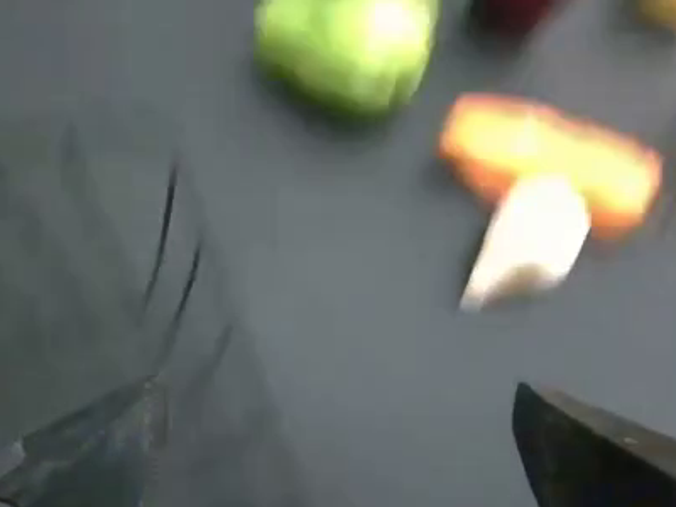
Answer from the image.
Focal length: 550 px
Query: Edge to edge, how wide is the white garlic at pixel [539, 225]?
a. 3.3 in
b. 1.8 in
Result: b
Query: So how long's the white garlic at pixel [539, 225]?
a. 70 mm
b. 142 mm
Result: a
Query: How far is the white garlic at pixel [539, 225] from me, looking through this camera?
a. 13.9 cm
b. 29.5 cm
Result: b
